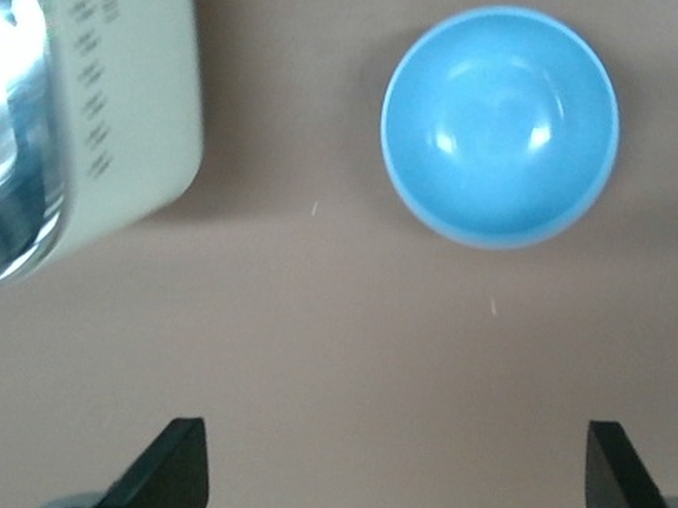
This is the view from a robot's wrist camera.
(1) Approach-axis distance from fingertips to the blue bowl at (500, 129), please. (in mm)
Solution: 246
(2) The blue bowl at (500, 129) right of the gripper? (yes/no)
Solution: Yes
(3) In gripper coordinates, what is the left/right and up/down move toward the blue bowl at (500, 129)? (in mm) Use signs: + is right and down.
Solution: (49, -95)
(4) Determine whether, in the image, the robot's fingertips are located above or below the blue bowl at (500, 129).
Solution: Below
